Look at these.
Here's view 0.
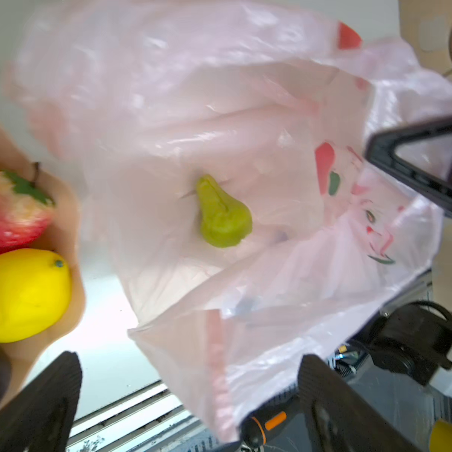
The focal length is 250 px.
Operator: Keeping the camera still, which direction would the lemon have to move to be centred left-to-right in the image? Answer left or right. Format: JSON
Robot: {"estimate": "right"}
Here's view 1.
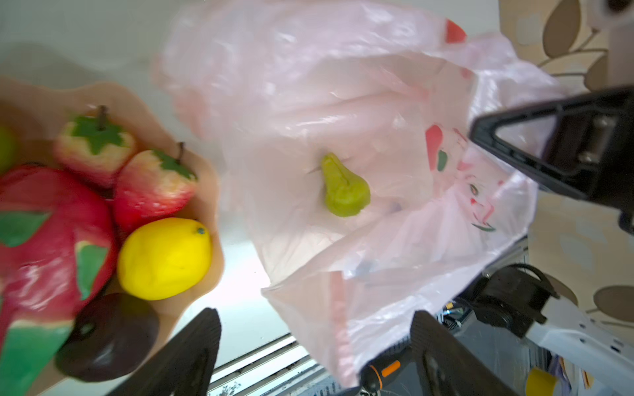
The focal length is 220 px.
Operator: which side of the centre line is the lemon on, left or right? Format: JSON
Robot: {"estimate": "left"}
